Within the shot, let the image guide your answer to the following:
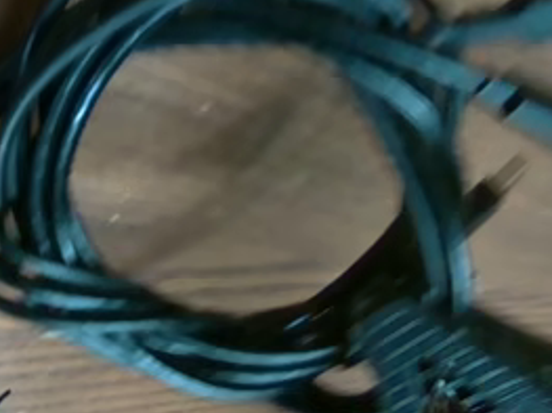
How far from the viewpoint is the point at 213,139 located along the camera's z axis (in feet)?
0.677

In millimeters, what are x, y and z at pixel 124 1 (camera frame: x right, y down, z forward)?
(-33, -44, 144)

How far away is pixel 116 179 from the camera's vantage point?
0.638ft

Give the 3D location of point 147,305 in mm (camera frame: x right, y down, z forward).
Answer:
(-34, 26, 177)

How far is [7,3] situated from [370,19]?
0.084 m

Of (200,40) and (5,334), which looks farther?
(5,334)

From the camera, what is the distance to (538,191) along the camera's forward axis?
1.125ft

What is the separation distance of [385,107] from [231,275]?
0.107 meters

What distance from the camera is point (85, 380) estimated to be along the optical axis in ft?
0.780

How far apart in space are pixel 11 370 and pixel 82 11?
12.4 cm

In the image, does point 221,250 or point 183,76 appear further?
point 221,250

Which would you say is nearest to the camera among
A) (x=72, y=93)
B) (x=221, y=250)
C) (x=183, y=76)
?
(x=72, y=93)

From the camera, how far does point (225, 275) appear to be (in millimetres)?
247

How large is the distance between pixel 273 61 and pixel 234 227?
0.061 metres

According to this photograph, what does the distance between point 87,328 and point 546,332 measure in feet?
1.211

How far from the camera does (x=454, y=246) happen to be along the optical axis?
169 mm

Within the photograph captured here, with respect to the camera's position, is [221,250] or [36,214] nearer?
[36,214]

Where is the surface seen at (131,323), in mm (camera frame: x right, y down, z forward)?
(-37, 30, 174)

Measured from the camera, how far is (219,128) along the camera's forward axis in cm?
20.5

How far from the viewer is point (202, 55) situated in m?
0.187

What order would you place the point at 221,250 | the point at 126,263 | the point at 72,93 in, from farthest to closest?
the point at 221,250 > the point at 126,263 > the point at 72,93

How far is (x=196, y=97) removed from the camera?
0.194 meters
